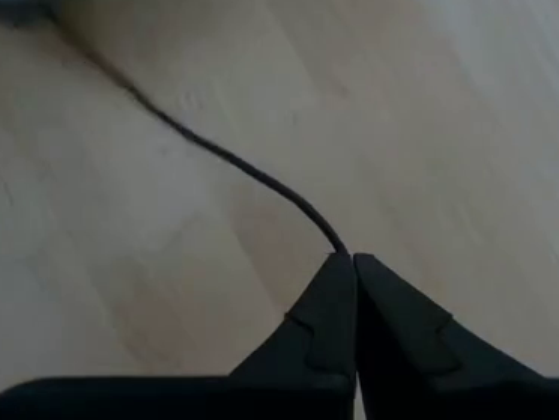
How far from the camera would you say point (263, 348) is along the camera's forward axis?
0.217 feet

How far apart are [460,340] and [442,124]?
0.338 ft

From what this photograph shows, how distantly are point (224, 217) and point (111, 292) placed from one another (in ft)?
0.129

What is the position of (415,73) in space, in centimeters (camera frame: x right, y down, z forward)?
(4.4, -4.4, 15.5)

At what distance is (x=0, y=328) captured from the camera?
0.146 meters

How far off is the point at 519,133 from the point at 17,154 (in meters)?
0.157

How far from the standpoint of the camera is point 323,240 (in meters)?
0.151

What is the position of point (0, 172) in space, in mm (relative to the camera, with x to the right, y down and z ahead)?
(-82, -11, 148)

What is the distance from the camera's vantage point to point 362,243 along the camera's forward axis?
0.151 meters

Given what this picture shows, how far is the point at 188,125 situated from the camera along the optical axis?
151mm

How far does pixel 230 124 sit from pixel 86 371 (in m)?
0.084

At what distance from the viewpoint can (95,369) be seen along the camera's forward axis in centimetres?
14.6

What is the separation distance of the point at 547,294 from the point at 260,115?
107mm

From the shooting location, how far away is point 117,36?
6.00 inches

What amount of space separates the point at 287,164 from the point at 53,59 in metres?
0.078

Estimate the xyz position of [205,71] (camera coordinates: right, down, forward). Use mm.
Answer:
(-23, -43, 153)

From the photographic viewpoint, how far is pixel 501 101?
0.156 metres

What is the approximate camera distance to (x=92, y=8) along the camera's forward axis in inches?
6.00
